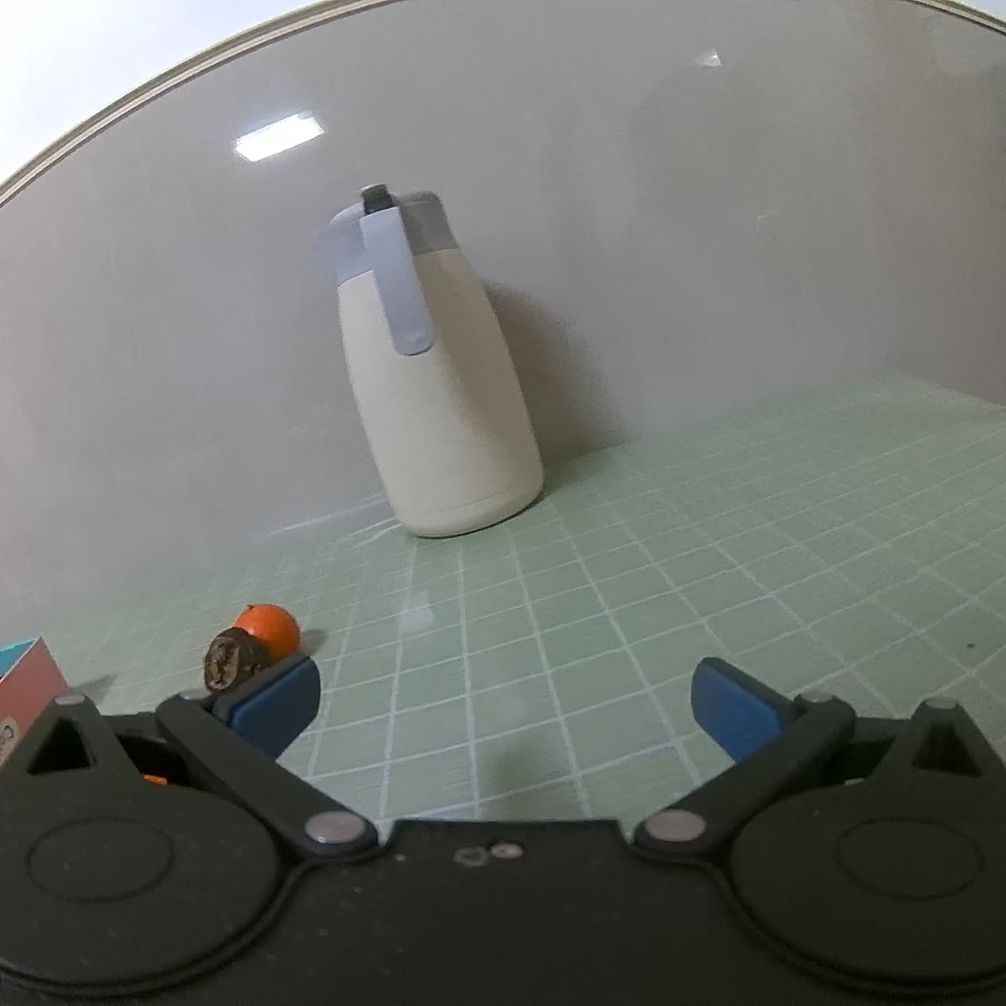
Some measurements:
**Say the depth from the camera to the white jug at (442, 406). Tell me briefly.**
Its depth is about 0.391 meters.

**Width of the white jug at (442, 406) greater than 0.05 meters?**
yes

